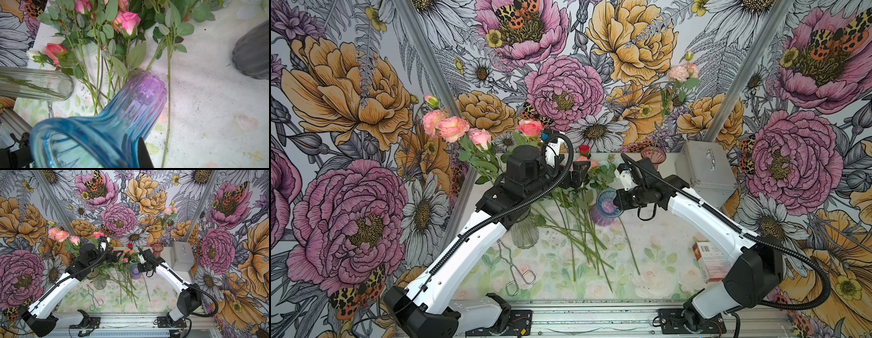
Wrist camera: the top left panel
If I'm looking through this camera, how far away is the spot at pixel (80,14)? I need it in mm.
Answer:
The depth is 319 mm.
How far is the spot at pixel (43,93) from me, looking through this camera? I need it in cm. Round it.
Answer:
I'd estimate 28 cm.
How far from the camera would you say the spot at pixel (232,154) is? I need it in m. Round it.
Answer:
Looks like 0.21 m.
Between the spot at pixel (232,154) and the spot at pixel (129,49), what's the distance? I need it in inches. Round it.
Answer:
My estimate is 14 in.
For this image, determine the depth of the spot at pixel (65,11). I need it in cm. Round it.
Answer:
It's about 32 cm away.
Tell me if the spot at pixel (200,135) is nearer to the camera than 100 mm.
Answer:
No.
